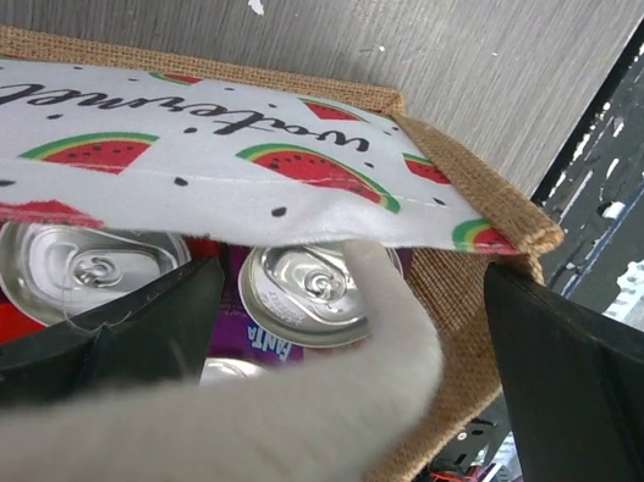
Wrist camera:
<question>Is the gap between the fingertips and the canvas bag @ <510, 216> smaller than 1 inch? (yes/no)</question>
<answer>no</answer>
